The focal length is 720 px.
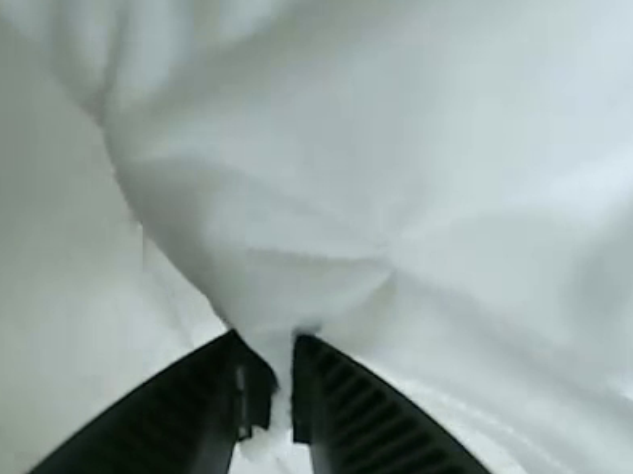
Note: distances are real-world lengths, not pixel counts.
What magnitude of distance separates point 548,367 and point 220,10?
0.110 metres

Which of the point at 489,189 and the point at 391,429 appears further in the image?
the point at 489,189

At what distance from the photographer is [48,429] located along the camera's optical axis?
183 mm

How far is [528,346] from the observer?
172 millimetres

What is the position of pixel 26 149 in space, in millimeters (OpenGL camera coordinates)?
(-63, 19, -157)

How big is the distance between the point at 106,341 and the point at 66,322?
1.0 cm

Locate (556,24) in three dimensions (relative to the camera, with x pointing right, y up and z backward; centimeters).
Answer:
(4.9, 4.3, -14.9)

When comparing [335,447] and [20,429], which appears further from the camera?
[20,429]

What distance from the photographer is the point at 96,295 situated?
170 millimetres

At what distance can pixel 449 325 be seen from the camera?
169 millimetres

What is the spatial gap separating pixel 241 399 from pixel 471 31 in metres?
0.088

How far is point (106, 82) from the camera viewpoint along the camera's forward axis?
15.1 cm

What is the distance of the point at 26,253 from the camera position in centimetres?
16.6

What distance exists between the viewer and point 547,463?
0.593ft

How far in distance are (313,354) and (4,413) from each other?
0.098m

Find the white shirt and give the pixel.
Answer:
(425, 103)

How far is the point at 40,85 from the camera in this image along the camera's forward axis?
15.2 centimetres
